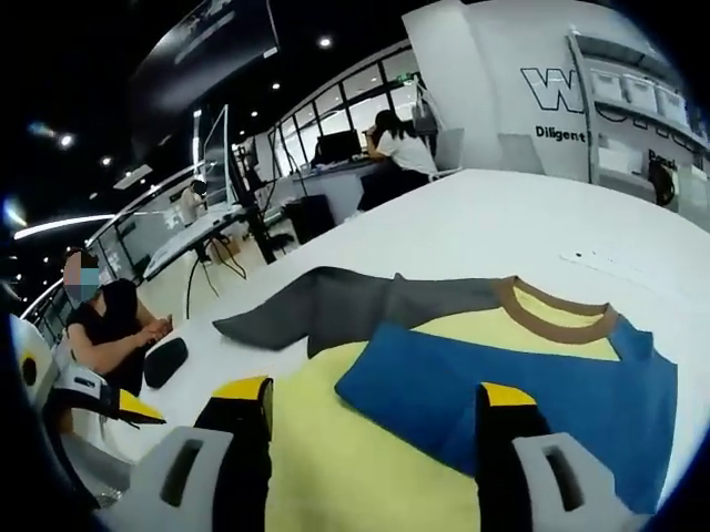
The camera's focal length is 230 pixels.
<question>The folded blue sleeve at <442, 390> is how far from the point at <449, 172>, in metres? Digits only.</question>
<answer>1.75</answer>
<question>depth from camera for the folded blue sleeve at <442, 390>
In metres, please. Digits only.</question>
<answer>0.15</answer>
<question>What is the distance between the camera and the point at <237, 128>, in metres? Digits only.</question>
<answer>4.11</answer>
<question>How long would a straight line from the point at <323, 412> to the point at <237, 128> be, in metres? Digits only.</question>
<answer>6.21</answer>
